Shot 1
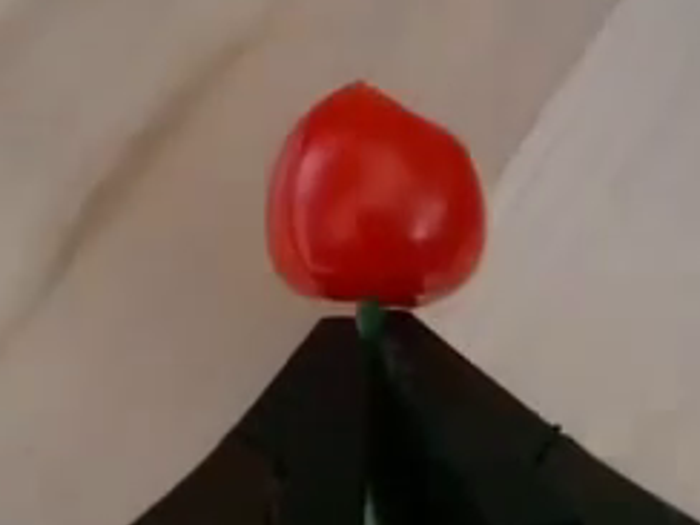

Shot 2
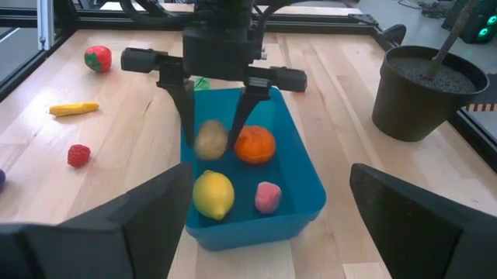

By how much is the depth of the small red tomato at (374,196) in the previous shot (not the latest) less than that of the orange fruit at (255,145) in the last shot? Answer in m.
0.205 m

